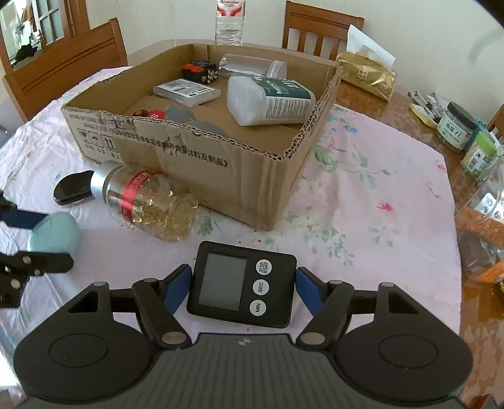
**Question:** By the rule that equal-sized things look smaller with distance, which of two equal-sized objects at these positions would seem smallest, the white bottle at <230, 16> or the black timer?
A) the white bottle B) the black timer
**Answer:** A

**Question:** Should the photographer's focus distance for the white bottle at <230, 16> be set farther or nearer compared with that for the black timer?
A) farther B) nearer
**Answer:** A

